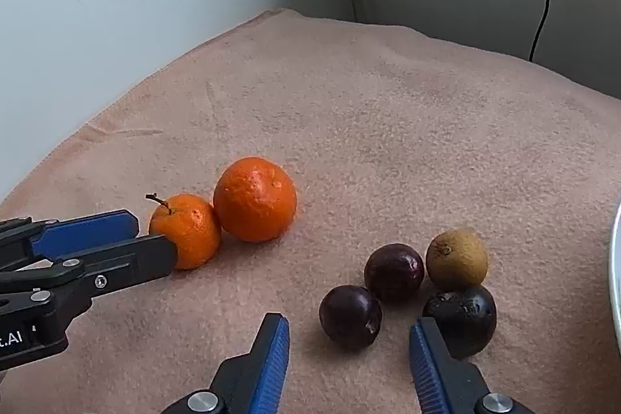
Suppose the dark purple fruit at pixel <350, 312> stays put and the small brown fruit at pixel <455, 259> is blown away from it. Would the small brown fruit at pixel <455, 259> drift to the right in the photo? Yes.
Would the claim 'the small brown fruit at pixel <455, 259> sits to the left of the dark purple fruit at pixel <350, 312> from the camera's view' be accurate? No.
